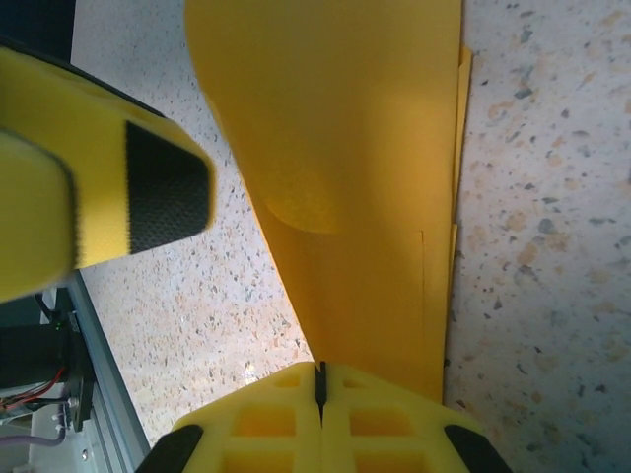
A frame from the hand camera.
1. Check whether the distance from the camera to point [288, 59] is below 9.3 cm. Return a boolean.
false
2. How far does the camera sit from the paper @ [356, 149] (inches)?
4.1 in
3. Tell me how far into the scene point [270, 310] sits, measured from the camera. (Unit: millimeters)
145 mm
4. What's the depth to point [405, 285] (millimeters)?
95 mm
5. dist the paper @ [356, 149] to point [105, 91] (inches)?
2.7 in
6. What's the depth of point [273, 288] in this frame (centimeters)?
14.4 cm
